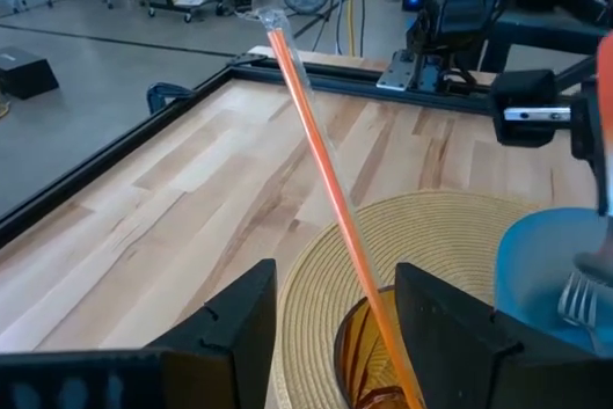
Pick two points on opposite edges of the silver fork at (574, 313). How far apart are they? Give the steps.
Physical size ≈ 3.2 cm
Opposite edges: (560, 315), (596, 312)
Apparent size = √((596 − 560)² + (315 − 312)²) = 36 px
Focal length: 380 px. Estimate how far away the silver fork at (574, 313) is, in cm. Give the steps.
Depth = focal length × physical size / apparent size = 380 × 3.2 / 36 = 33.8 cm
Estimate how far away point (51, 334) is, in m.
0.344
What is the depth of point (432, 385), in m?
0.082
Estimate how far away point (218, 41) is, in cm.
445.2
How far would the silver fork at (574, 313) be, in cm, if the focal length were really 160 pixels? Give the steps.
Depth = focal length × physical size / apparent size = 160 × 3.2 / 36 = 14.2 cm
